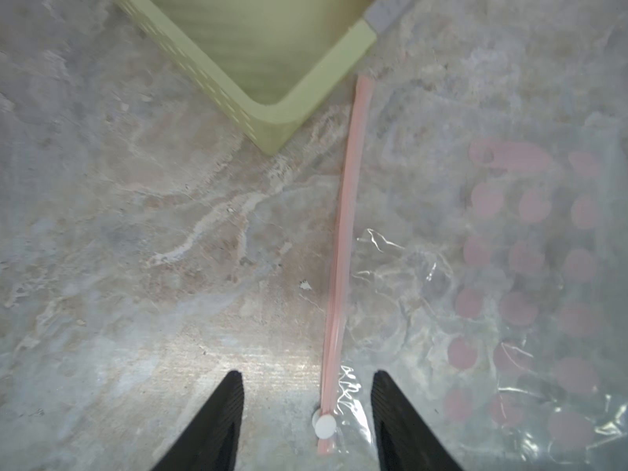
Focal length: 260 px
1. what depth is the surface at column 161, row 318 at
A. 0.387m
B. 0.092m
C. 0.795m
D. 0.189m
D. 0.189m
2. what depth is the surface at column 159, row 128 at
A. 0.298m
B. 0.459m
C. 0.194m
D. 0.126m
C. 0.194m
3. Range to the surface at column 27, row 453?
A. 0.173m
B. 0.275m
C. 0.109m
A. 0.173m
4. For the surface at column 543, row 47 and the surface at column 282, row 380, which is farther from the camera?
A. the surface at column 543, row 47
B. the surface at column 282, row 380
A. the surface at column 543, row 47
